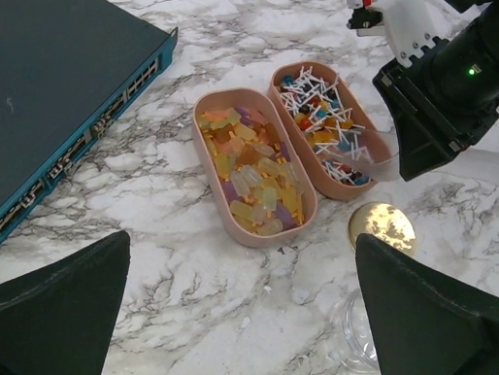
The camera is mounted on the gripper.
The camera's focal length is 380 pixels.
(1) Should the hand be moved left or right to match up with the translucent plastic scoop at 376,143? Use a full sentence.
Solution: To bring the tool in line with the translucent plastic scoop at 376,143, nudge it right.
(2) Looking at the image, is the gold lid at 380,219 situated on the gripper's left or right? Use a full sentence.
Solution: In this image, the gold lid at 380,219 sits on the gripper's right.
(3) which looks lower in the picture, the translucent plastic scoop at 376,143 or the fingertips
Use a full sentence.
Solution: The fingertips are lower in the picture.
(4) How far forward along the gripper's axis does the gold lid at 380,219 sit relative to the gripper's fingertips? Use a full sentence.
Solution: The gold lid at 380,219 lies ahead of the gripper tips, along the gripper axis, by 194 mm.
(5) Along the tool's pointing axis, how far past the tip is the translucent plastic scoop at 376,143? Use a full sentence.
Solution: In the gripper's forward direction, the gap from the tips to the translucent plastic scoop at 376,143 measures 279 mm.
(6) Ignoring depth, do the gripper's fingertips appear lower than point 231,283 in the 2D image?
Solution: No.
